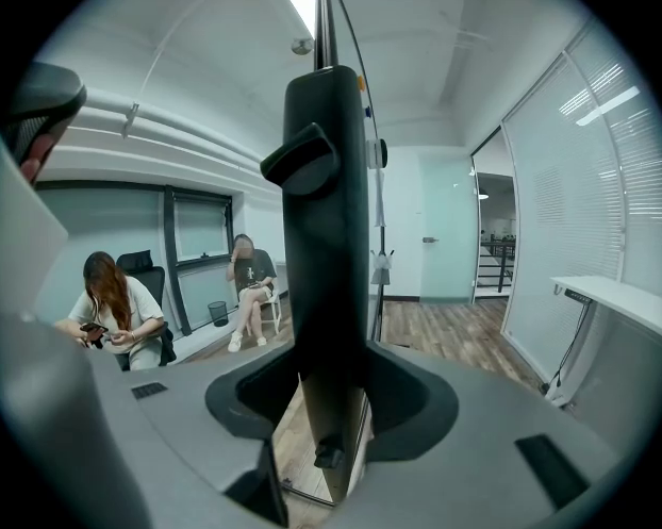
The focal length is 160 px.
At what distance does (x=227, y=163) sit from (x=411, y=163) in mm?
2561

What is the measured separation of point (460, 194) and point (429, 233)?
783 millimetres

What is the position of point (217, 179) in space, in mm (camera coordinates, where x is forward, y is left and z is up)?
(1586, 1392, 1043)

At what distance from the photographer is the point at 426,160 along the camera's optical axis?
198.9cm

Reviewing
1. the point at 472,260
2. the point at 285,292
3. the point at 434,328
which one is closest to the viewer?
the point at 434,328

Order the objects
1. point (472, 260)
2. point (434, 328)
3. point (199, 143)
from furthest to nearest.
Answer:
1. point (472, 260)
2. point (434, 328)
3. point (199, 143)

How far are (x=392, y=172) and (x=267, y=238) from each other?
224.4 centimetres

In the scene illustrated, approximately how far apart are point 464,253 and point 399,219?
44.59 inches

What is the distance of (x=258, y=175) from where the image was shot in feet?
6.582

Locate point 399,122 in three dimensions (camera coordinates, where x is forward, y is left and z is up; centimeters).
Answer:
(201.8, -114.6, 234.5)

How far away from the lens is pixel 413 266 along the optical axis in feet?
7.673

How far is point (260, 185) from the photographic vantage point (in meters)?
2.246

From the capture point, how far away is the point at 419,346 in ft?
4.541

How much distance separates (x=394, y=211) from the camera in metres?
2.305

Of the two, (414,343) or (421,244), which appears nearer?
(414,343)

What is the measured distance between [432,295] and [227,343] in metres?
2.943

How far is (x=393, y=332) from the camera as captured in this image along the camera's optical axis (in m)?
1.689

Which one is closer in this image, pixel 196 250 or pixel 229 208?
pixel 196 250

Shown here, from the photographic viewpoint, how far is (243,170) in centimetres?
175.4

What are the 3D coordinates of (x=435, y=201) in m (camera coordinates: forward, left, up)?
(2.053, -1.562, 0.930)

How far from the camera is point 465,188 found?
184.8 cm

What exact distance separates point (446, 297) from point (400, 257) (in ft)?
3.286

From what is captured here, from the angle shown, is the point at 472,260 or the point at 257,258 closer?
the point at 257,258
